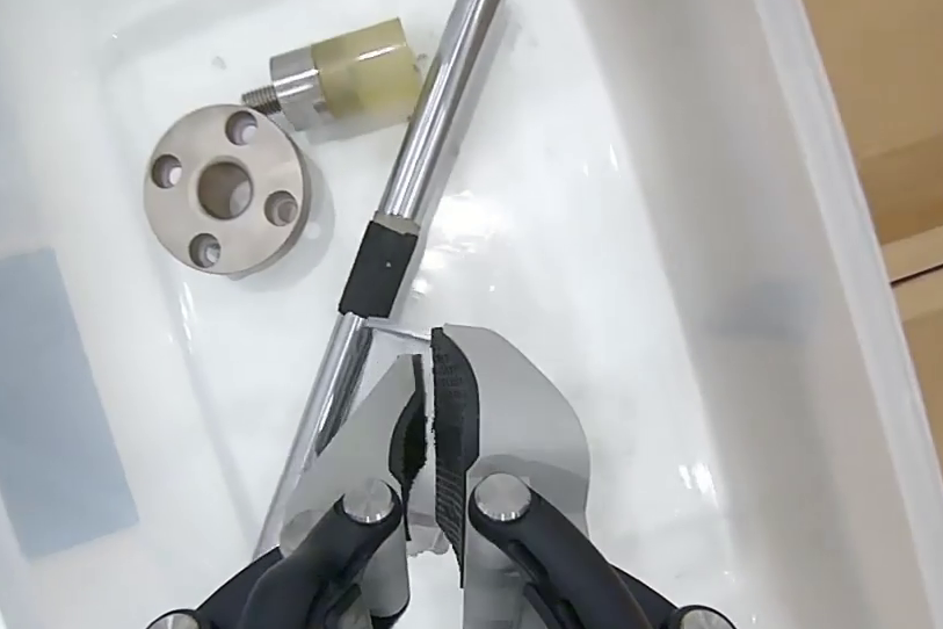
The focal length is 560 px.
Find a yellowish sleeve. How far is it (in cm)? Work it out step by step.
Pixel: (346, 79)
Opposite edges: (322, 92), (414, 63)
Size in pixels = sqrt((414 - 322)^2 + (92 - 63)^2) = 96 px
True size ≈ 3.1 cm
Distance = focal length * true size / size in pixels = 560 * 3.1 / 96 = 18.1 cm
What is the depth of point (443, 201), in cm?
19.9
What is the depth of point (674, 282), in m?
0.194
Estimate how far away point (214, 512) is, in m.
0.214
